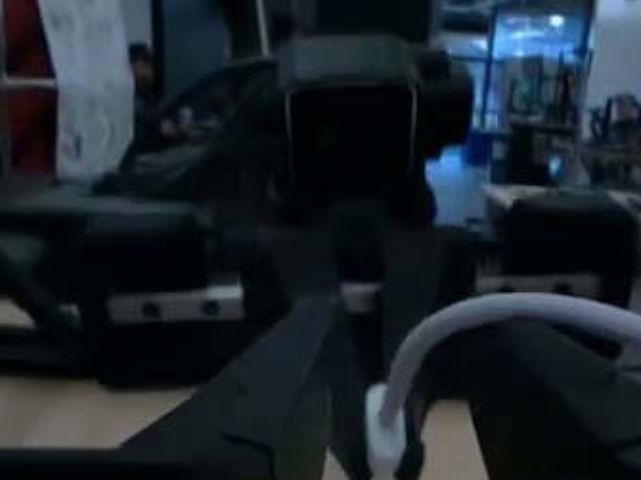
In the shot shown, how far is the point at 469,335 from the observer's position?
0.319 feet

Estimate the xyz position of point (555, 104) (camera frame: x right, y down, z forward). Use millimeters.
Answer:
(1840, -1061, 4707)

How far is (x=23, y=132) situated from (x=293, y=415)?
7.613 ft

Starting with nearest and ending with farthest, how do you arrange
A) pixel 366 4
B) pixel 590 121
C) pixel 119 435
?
pixel 366 4
pixel 119 435
pixel 590 121

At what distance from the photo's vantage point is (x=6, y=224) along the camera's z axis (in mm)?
917

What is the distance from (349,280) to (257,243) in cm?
3.3

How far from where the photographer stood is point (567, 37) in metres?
4.805

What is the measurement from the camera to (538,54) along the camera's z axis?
191.17 inches

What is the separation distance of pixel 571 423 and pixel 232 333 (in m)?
0.172

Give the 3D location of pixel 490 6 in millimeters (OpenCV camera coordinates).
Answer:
(1398, -1913, 4912)

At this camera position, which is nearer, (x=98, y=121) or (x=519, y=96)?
(x=98, y=121)

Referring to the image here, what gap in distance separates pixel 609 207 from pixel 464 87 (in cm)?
6.6

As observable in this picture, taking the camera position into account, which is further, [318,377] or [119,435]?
[119,435]

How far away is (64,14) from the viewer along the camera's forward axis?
2217mm

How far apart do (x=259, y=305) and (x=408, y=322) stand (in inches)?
2.20

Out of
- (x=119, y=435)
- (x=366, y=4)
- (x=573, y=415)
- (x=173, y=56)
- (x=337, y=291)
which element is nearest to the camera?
(x=573, y=415)

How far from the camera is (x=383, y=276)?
199mm

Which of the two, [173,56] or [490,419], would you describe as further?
[173,56]

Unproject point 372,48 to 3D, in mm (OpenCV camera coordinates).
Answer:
(18, -67, 213)

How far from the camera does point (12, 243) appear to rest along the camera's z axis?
91.2 centimetres

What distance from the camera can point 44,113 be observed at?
2.154m

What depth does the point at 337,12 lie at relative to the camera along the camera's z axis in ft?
0.863

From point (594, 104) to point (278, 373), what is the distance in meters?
5.148
